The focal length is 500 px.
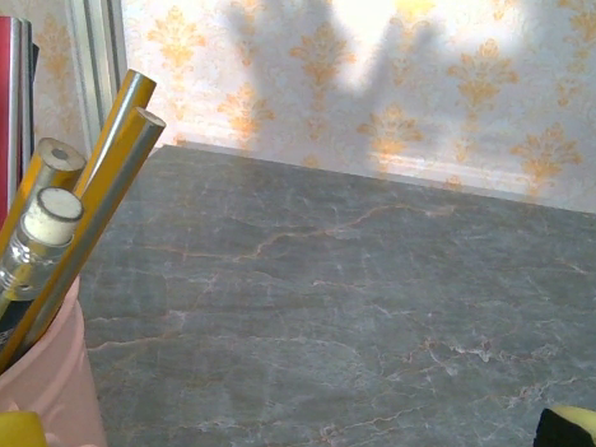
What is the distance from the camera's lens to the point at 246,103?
1.650 feet

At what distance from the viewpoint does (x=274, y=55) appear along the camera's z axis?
1.556ft

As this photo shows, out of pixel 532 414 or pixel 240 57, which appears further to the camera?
pixel 240 57

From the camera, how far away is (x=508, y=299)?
32.8 centimetres

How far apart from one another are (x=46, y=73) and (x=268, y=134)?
208 millimetres

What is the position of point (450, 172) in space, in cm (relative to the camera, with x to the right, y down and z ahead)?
(14.6, -4.9, 49.1)

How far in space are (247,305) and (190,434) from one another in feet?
0.316

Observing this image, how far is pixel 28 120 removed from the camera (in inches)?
5.49

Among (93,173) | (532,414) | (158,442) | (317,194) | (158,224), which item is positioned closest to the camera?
(93,173)

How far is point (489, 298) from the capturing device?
0.328 meters

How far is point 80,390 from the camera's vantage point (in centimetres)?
13.6

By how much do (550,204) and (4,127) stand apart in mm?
464

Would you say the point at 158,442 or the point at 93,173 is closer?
the point at 93,173

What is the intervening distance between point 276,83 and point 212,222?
0.565 feet

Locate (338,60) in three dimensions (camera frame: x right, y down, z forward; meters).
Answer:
(0.036, -0.148, 0.464)

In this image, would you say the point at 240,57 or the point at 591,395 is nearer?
the point at 591,395

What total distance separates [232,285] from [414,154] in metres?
0.254

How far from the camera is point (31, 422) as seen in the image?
0.292 feet

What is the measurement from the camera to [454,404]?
0.816 feet

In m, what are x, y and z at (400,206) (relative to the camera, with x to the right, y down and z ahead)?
(0.087, -0.014, 0.433)

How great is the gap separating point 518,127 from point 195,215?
0.297 metres

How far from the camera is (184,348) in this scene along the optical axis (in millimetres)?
266

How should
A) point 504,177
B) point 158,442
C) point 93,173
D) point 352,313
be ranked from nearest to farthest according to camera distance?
point 93,173, point 158,442, point 352,313, point 504,177
